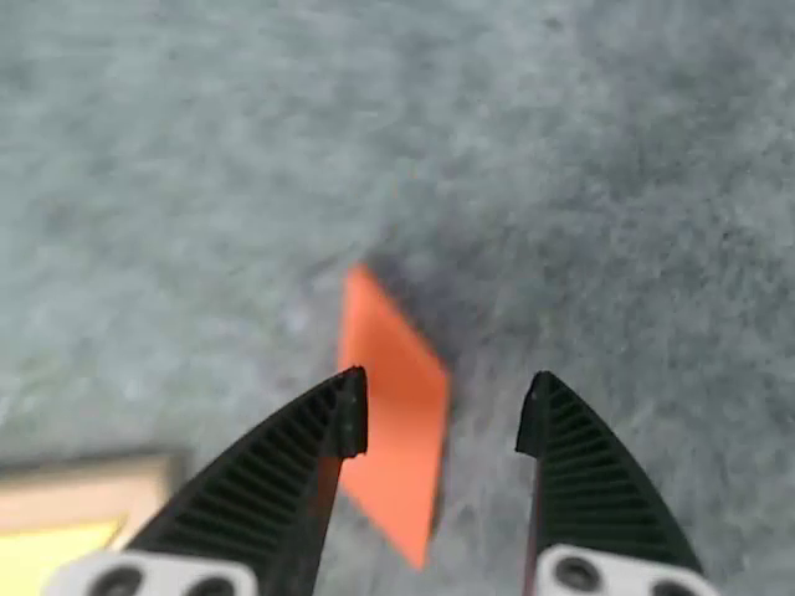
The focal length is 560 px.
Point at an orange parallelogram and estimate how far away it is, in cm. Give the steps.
Pixel: (393, 481)
Edge pixels: (394, 304), (394, 545)
Size in the image = 545 - 304 = 241 px
Physical size ~ 6.3 cm
Depth = focal length * physical size / size in the image = 560 * 6.3 / 241 = 14.6 cm
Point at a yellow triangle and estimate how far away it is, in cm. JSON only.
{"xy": [31, 555], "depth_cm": 14.2}
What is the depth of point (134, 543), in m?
0.08
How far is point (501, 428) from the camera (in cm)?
14.7
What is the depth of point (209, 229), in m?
0.14
